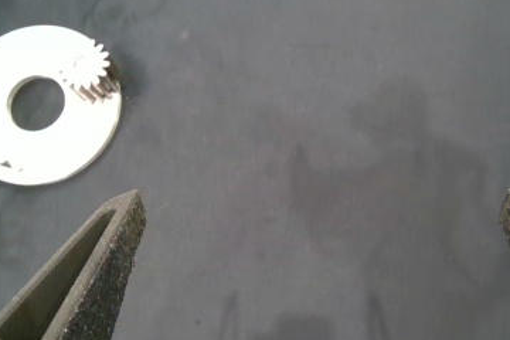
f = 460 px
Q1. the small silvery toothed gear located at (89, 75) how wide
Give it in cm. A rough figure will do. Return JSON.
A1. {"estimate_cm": 4}

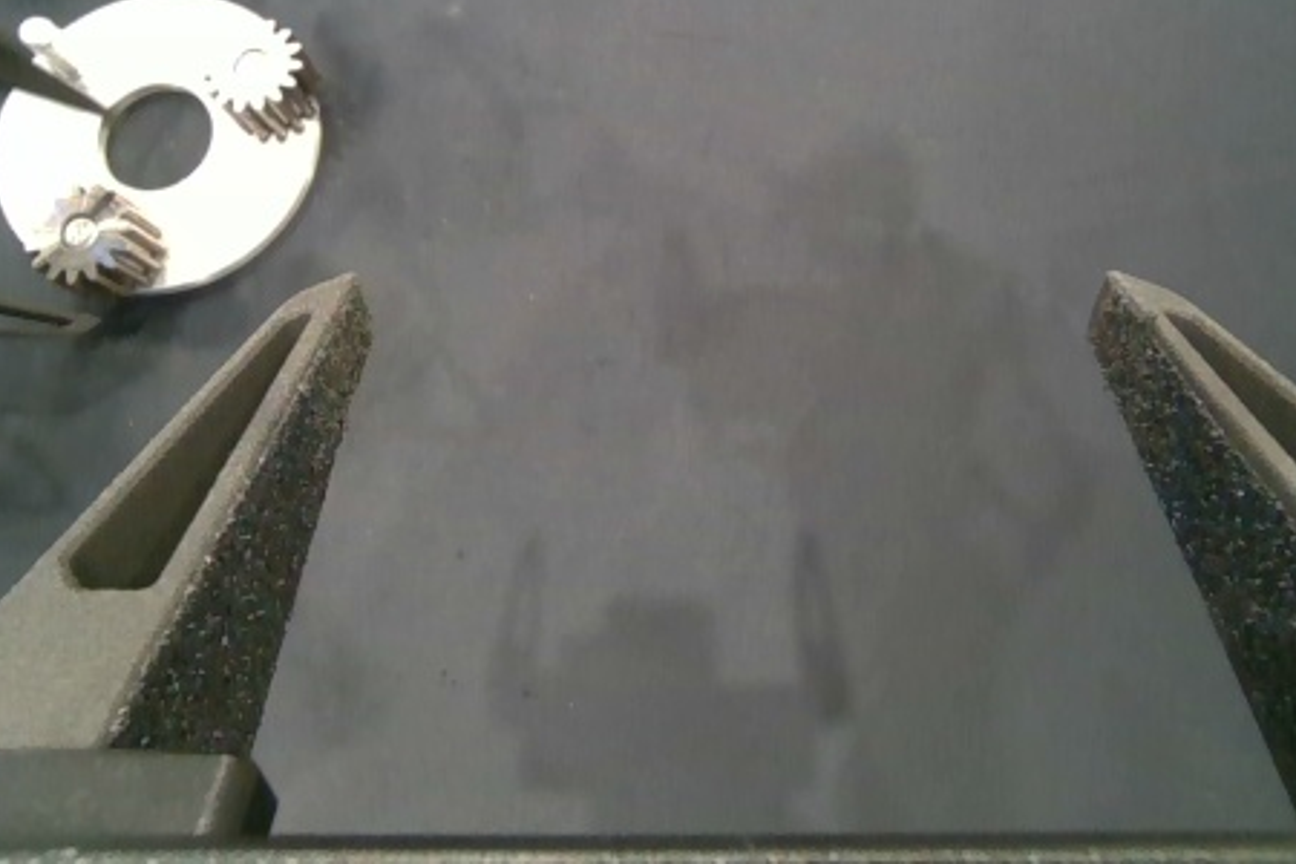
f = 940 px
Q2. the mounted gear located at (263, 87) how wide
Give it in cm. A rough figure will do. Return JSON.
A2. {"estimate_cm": 4}

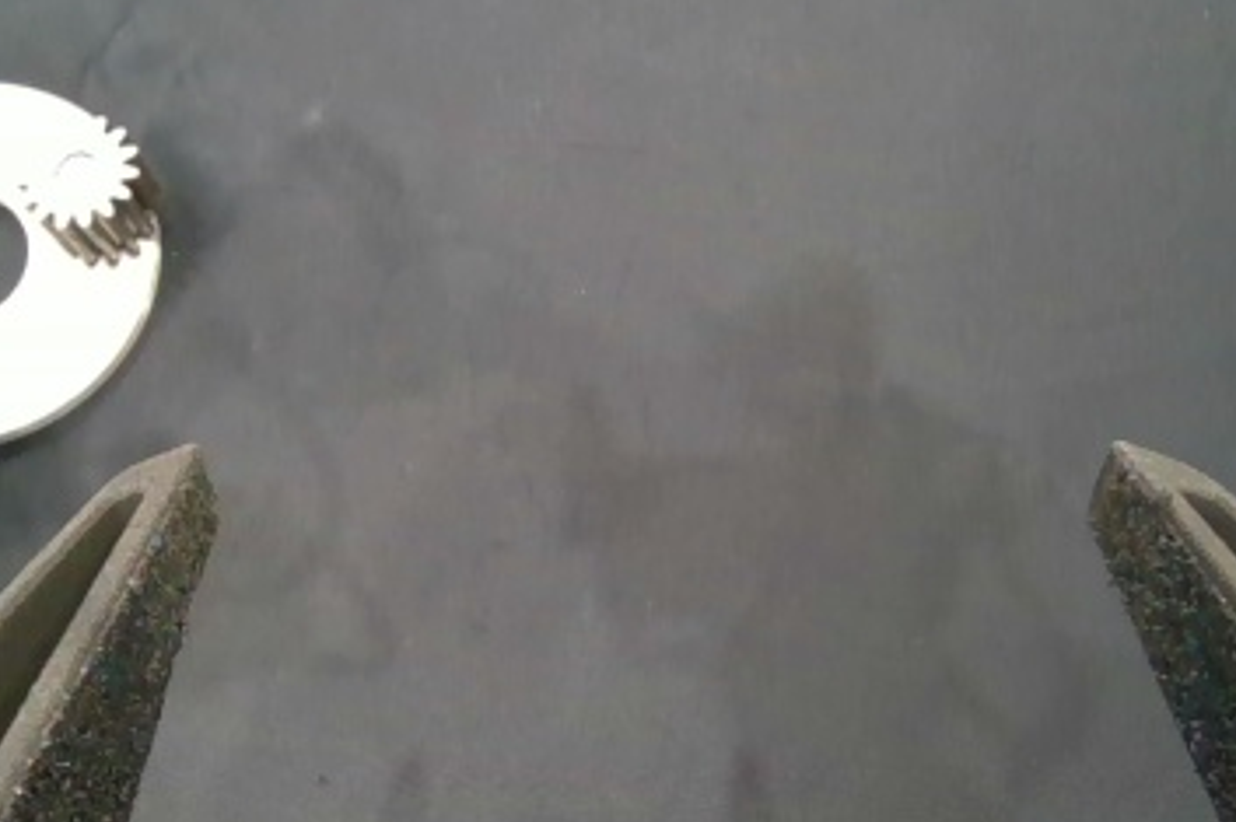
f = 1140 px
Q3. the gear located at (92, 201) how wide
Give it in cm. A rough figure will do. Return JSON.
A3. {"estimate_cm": 4}

